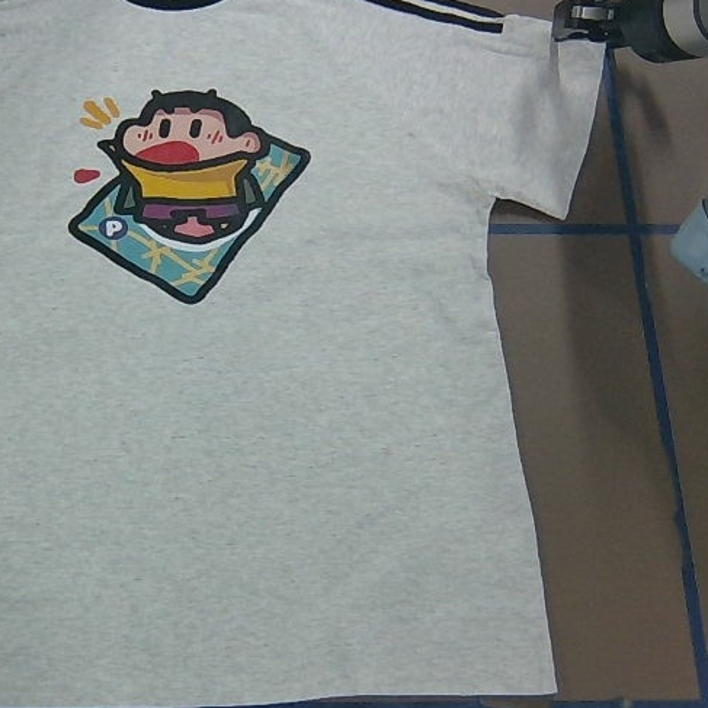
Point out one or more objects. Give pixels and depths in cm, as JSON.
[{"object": "grey cartoon print t-shirt", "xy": [188, 378], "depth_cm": 84.5}]
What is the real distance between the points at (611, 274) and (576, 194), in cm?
7.9
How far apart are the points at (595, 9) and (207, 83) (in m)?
0.34
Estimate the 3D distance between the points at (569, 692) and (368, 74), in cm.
56.0
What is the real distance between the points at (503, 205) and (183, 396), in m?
0.34
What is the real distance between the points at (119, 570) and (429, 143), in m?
0.47
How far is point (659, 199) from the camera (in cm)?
91.1
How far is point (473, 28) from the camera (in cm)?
96.8
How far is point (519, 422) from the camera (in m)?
0.83
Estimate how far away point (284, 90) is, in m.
0.95
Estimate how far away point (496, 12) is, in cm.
97.6
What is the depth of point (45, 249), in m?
0.89
